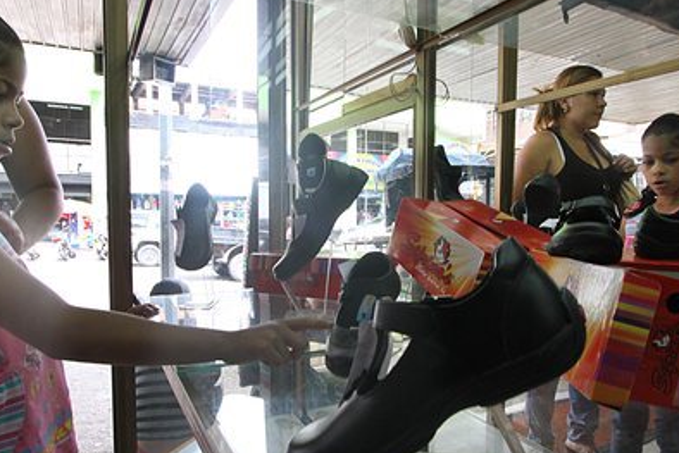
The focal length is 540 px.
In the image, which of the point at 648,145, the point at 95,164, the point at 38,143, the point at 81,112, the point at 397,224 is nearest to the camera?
the point at 648,145

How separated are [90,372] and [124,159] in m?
1.91

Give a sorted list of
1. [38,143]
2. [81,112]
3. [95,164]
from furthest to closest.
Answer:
[81,112] > [95,164] > [38,143]

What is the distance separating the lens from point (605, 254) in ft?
0.96

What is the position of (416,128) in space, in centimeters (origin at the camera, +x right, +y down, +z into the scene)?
(9, -11, 62)

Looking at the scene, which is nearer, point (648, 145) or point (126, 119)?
point (648, 145)

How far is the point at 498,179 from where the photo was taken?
1.93 ft

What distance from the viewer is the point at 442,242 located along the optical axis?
0.43 m

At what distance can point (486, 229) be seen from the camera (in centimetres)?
41

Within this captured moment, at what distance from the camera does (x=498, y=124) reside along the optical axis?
23.8 inches

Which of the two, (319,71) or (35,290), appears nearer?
(35,290)

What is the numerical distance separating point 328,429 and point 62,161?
14.6 feet

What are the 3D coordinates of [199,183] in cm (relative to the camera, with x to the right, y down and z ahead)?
(-40, -12, 156)

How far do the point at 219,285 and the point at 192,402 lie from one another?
37.2 inches

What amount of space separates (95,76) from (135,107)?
6.93 feet

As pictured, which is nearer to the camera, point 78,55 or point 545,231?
point 545,231

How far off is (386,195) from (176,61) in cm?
147

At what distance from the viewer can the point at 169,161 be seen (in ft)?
6.57

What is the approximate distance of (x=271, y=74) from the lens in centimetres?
128

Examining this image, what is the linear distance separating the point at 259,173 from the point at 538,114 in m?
1.02

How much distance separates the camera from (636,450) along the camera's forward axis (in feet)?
2.23

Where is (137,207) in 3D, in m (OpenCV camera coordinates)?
(-0.49, -0.04, 1.32)

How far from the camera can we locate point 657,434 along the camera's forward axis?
680 mm
